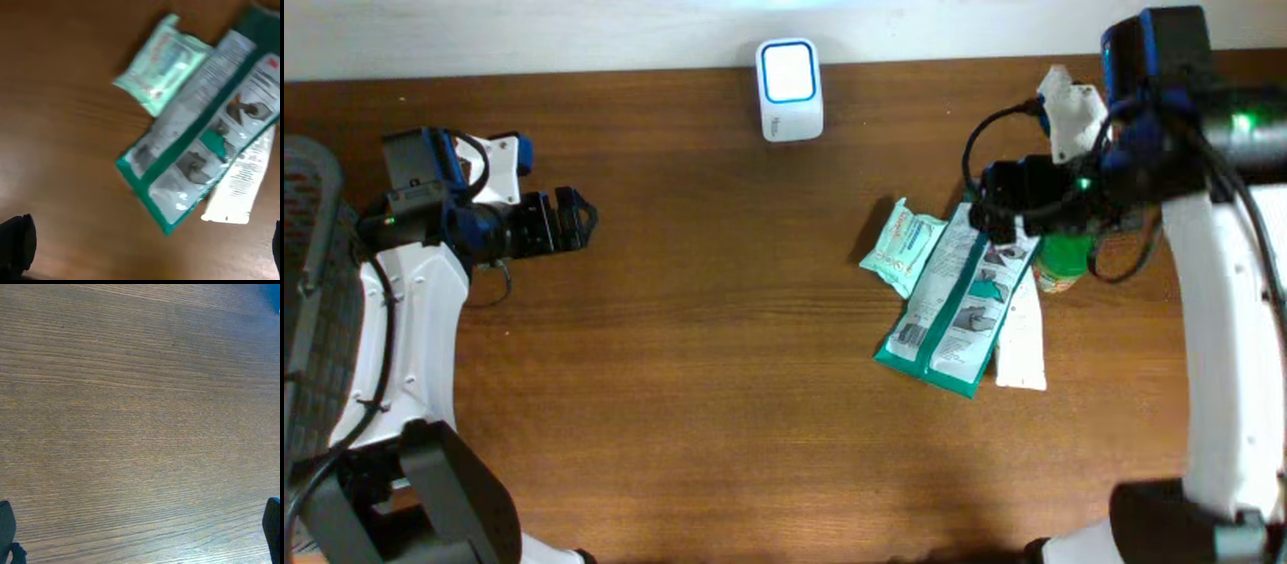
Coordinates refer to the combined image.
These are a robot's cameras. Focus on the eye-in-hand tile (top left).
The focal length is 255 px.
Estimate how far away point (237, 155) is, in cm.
31.2
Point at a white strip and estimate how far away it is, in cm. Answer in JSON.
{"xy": [239, 184], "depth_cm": 35.0}
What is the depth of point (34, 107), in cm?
43.2
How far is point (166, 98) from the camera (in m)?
0.370
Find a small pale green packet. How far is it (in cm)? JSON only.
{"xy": [162, 66], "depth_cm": 35.1}
